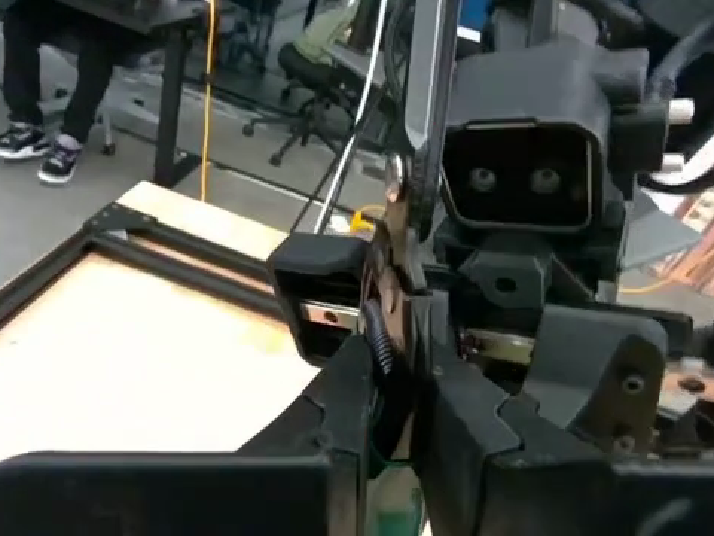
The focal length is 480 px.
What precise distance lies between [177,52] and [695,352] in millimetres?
2035

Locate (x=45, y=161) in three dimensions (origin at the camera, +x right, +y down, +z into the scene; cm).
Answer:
(-128.8, -44.0, 193.8)

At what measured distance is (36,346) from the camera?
423 millimetres

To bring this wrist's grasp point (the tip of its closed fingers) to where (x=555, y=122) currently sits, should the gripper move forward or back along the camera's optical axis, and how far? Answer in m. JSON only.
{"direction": "forward", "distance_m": 0.023}

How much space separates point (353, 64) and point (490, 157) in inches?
38.26

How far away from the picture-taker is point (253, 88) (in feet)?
10.76

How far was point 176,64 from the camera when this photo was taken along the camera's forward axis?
6.048 feet

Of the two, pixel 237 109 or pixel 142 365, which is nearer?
pixel 142 365

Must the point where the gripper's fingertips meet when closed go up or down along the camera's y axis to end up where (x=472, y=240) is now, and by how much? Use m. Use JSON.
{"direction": "up", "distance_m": 0.030}

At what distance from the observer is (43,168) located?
76.02 inches

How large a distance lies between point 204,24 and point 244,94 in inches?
54.67

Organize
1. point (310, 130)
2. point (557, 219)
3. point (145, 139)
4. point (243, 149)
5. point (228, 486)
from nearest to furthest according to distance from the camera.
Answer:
point (228, 486) → point (557, 219) → point (145, 139) → point (243, 149) → point (310, 130)

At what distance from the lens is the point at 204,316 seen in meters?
0.52

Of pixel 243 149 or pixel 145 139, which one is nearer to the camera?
pixel 145 139

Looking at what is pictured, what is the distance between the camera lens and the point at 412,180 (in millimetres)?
98

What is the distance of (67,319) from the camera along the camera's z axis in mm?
456

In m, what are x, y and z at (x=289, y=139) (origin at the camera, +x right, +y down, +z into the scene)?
(-0.420, -0.795, 2.972)

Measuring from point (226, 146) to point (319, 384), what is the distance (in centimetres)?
278.9

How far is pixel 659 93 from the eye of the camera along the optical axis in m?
0.15

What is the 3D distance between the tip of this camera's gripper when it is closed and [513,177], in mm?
78

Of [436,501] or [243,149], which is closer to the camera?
[436,501]

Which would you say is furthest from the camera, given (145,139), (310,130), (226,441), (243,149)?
(310,130)

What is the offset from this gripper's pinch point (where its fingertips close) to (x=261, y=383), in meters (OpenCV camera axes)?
(-0.102, 0.094, 0.365)

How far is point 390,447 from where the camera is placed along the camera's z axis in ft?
0.29

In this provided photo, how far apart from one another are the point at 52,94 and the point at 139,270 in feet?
7.72

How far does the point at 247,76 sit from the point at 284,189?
4.281 ft

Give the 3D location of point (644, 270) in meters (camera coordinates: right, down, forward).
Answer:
(1.937, 0.015, 3.283)
